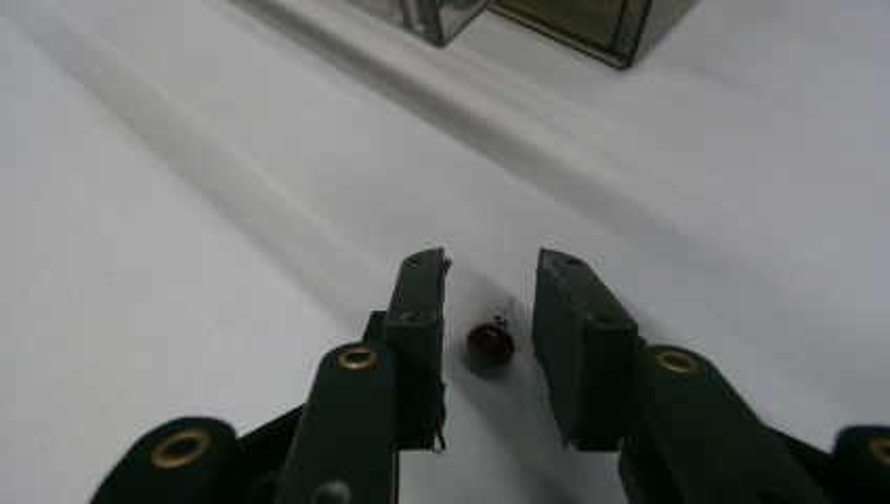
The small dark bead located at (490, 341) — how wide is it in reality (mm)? 11 millimetres
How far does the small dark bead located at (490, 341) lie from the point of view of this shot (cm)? 11.1 centimetres
